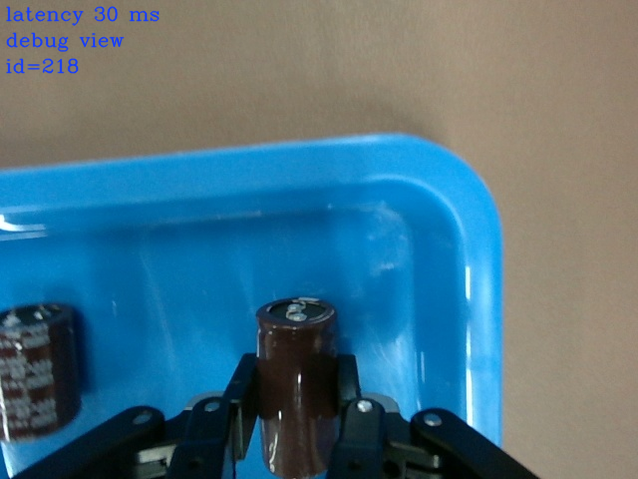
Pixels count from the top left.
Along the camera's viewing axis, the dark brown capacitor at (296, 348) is 132 millimeters out.
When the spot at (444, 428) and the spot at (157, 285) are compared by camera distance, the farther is the spot at (157, 285).
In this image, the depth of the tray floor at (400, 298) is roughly 155 millimeters.
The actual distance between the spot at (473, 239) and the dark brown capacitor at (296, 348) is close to 68 millimeters.
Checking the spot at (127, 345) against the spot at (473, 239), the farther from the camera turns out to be the spot at (127, 345).
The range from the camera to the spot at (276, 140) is 148 millimeters.
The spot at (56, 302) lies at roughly 163 millimeters from the camera.
